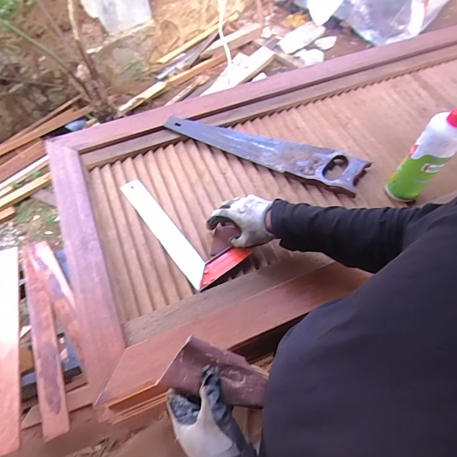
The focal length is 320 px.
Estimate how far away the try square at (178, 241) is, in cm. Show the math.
Edges: (120, 188), (240, 264)
Real size ~ 29.1 cm
Apparent size = sqrt((240 - 120)**2 + (264 - 188)**2) = 142 px
Distance = focal length * real size / apparent size = 320 * 29.1 / 142 = 65.6 cm
